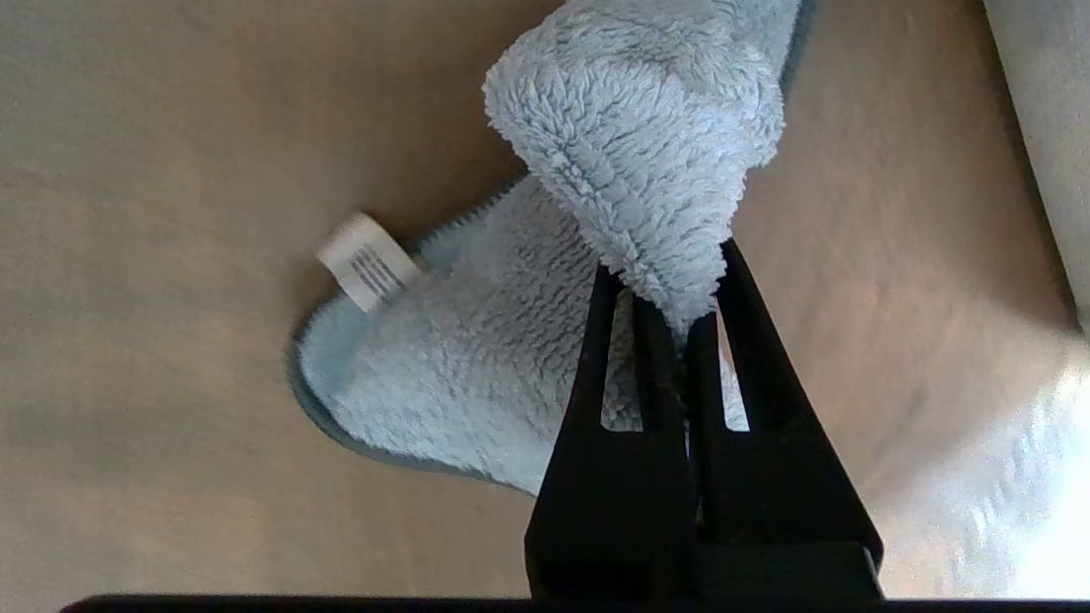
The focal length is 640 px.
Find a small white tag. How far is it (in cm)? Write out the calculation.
Pixel: (369, 264)
Edge pixels: (337, 228), (393, 293)
Size in pixels = √((393 - 337)² + (293 - 228)²) = 86 px
True size ≈ 2.6 cm
Distance from the camera = focal length · true size / size in pixels = 640 · 2.6 / 86 = 19.3 cm
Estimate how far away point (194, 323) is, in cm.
18.3
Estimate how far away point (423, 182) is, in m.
0.20
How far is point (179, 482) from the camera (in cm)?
19.9
